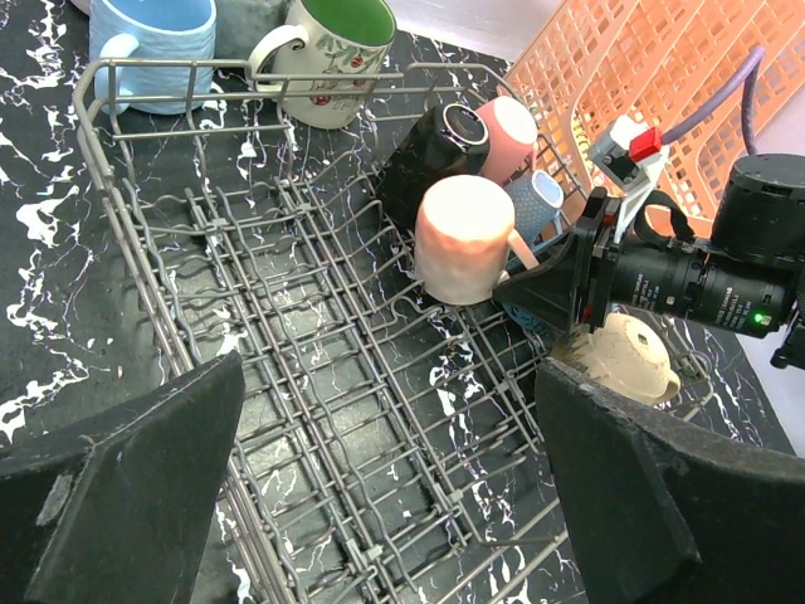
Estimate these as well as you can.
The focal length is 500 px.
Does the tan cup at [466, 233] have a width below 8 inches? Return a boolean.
True
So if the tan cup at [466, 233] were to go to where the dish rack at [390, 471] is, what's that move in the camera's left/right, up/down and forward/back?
2.5 inches to the left; 7.6 inches down; 0.4 inches back
